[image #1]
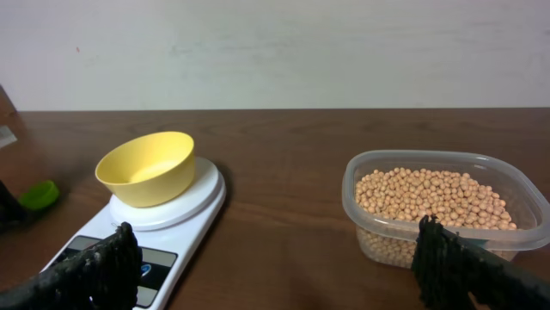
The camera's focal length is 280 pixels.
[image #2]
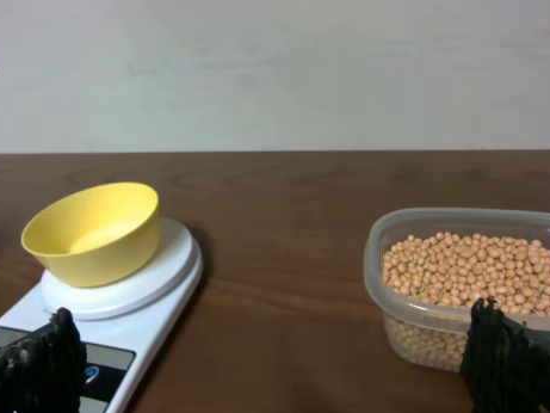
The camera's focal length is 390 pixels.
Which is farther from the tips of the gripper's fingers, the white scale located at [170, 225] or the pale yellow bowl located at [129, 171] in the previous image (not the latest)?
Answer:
the pale yellow bowl
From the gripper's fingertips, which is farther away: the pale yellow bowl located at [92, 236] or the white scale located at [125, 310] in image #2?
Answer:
the pale yellow bowl
